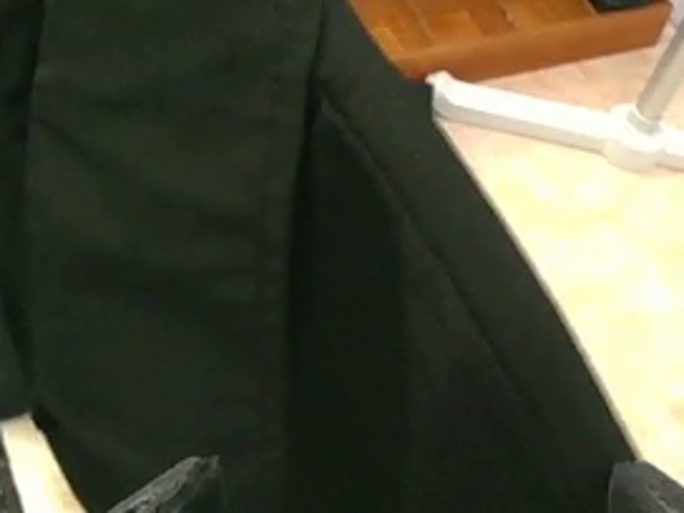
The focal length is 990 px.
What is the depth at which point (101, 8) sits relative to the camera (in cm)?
18.1

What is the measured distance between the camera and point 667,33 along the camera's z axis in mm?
980

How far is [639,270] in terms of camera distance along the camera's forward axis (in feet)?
2.56

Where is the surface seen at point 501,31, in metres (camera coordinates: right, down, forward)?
(0.146, -0.203, 0.898)

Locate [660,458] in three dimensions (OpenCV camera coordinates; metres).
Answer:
(0.225, 0.143, 0.670)

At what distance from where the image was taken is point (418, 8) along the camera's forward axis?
2.984ft

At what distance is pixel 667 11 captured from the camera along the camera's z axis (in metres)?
0.93

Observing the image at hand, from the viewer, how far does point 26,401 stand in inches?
24.83

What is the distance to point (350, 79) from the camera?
16.8cm

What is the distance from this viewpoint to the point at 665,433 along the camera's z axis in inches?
26.92

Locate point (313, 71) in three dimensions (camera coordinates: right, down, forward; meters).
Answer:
(-0.004, -0.031, 0.170)

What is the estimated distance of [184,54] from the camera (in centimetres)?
17.9
